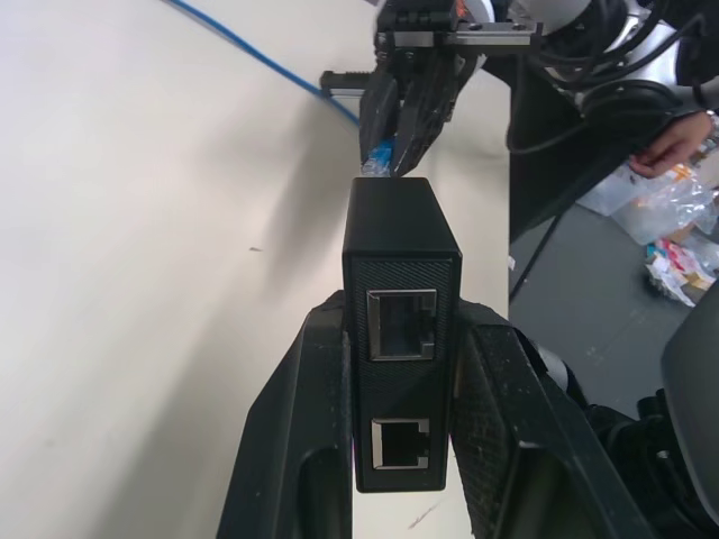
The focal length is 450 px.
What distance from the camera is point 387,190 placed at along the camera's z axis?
104 millimetres

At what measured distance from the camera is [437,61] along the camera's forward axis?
22.6cm

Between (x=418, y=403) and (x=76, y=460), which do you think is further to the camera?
(x=76, y=460)

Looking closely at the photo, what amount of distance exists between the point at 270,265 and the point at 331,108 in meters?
0.187

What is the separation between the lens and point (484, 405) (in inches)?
2.57

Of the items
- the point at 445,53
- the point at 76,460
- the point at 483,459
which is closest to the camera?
the point at 483,459

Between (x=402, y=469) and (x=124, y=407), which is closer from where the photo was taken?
(x=402, y=469)

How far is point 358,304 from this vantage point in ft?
0.251

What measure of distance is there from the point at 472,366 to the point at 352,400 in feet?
0.069

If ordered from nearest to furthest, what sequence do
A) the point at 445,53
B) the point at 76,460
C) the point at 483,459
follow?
1. the point at 483,459
2. the point at 76,460
3. the point at 445,53

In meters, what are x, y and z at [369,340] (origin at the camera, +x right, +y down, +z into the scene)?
(0.002, 0.012, 0.078)

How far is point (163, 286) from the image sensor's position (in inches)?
8.69

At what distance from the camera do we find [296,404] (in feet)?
0.207

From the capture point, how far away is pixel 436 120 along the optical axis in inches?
8.87

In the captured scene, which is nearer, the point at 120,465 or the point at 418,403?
the point at 418,403

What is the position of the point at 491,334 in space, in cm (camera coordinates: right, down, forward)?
(2.3, 1.1, 7.7)

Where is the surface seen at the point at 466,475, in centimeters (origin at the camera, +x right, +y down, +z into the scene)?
(1.8, 3.5, 7.5)

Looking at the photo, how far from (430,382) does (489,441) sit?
1.8 centimetres

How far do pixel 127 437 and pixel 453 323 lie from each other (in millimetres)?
158

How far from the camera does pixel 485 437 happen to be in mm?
65

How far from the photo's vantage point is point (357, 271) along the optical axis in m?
0.075

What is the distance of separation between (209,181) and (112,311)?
0.106m

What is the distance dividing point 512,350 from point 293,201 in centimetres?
23.7
